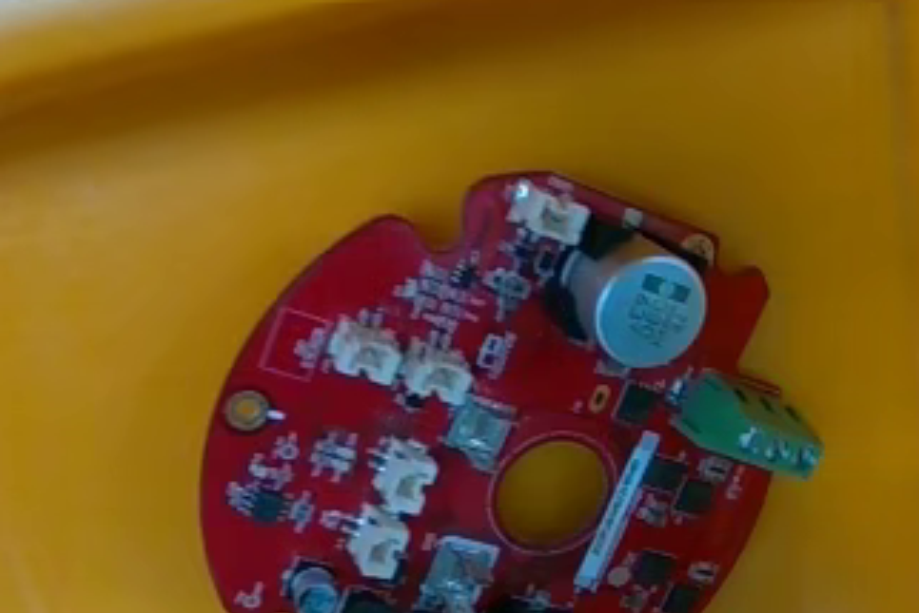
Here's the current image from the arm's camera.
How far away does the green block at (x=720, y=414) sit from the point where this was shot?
16.5 cm.

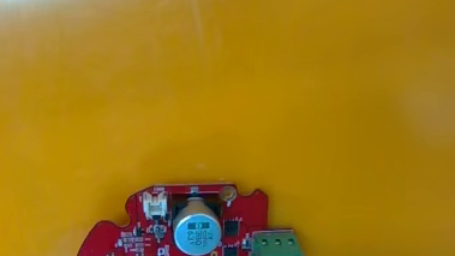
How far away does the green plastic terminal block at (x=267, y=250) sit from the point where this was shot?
16.8 cm.

